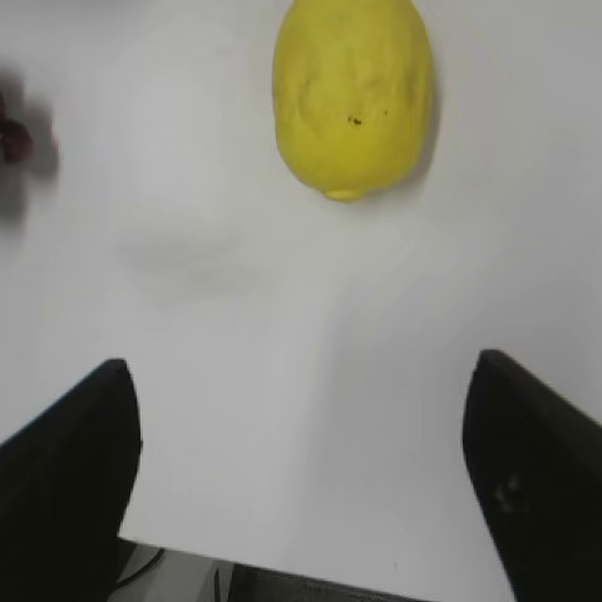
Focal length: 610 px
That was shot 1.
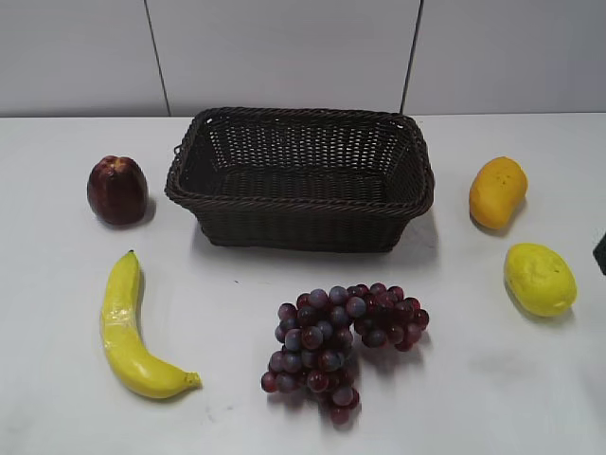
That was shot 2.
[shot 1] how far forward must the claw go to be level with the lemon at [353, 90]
around 13.1 cm

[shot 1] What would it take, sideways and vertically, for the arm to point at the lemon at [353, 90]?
2.0 cm to the right, 4.3 cm up

